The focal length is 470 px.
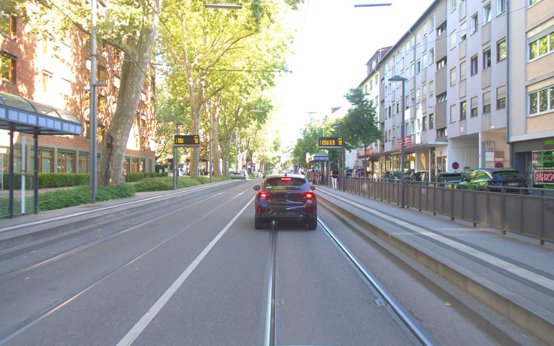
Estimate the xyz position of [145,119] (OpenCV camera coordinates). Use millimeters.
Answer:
(-19083, -7429, 69073)

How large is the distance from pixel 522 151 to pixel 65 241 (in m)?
25.3

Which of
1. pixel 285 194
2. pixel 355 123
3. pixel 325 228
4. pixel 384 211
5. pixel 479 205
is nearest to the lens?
pixel 479 205

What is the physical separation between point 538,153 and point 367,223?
20.0m

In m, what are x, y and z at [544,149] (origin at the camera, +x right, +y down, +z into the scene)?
(13.75, -1.17, 24.23)

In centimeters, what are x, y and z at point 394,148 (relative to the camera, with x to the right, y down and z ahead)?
(1381, -276, 5563)

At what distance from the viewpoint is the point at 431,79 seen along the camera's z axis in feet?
139

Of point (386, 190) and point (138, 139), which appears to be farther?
point (138, 139)

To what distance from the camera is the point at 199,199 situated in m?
25.9

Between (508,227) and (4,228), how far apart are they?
34.2ft

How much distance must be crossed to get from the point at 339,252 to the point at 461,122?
29175mm

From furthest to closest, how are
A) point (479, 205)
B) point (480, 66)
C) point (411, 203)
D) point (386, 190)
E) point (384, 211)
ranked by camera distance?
point (480, 66), point (386, 190), point (411, 203), point (384, 211), point (479, 205)

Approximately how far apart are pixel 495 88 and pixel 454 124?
7.25 m

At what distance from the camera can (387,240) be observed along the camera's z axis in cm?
963

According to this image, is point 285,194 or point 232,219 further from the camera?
point 232,219

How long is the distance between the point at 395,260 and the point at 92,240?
666 centimetres

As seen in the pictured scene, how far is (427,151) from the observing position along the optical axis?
4658cm

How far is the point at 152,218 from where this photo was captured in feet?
51.6

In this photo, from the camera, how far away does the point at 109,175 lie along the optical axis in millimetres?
22120

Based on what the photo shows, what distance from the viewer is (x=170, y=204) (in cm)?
2067

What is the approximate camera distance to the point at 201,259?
26.8ft

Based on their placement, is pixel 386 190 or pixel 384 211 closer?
pixel 384 211

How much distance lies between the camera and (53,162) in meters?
40.7
